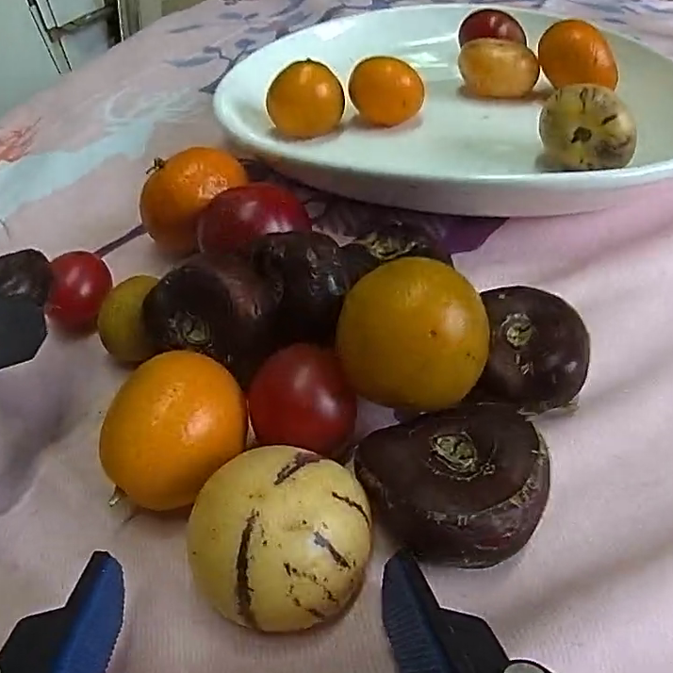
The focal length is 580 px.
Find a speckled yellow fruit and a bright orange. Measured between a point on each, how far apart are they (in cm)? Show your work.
Speckled yellow fruit: at (280, 525), depth ≈ 11.1 cm
Bright orange: at (175, 418), depth ≈ 13.5 cm
Gap across the image ≈ 3.1 cm
Depth gap = 13.5 − 11.1 = 2.4 cm
Straight-line distance = √(gap across the image² + depth gap²) = √(3.1² + 2.4²) = 3.9 cm
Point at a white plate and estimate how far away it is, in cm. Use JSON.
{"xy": [468, 155], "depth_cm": 22.7}
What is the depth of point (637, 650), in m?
0.098
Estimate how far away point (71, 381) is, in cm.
19.8
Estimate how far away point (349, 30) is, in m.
0.313
